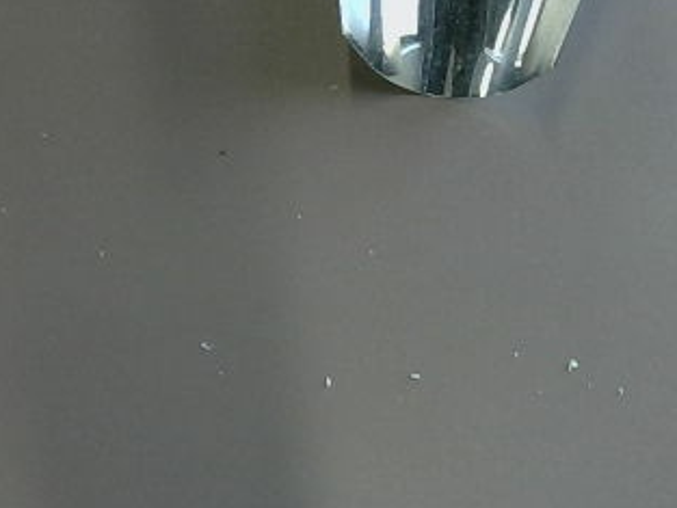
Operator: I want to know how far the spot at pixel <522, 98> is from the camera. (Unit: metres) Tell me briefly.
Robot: The depth of the spot at pixel <522, 98> is 0.325 meters.
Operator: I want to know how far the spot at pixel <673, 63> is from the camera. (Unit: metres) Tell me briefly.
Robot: The depth of the spot at pixel <673, 63> is 0.321 meters.
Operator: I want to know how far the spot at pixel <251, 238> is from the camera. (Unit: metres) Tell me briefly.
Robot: The depth of the spot at pixel <251, 238> is 0.334 meters.
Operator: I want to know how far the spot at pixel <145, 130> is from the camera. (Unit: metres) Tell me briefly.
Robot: The depth of the spot at pixel <145, 130> is 0.335 meters.
